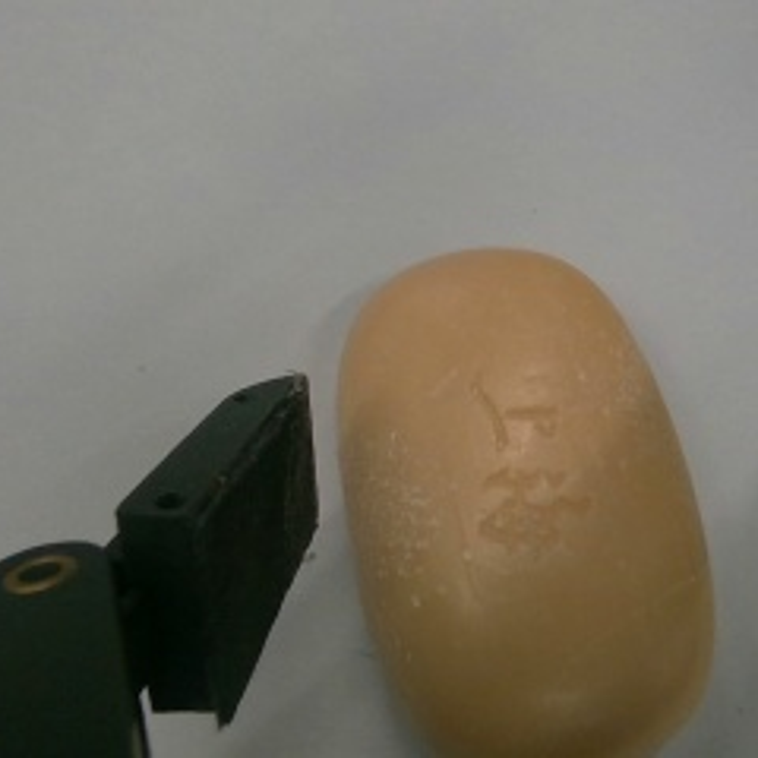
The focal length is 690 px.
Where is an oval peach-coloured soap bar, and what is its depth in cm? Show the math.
Position in the image: (525, 529)
Endpoints: (352, 536), (685, 481)
Apparent size = sqrt((685 - 352)**2 + (536 - 481)**2) = 338 px
Real size ~ 5.5 cm
Distance = focal length * real size / apparent size = 690 * 5.5 / 338 = 11.2 cm
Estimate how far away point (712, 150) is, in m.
0.167
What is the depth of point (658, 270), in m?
0.152
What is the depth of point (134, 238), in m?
0.151
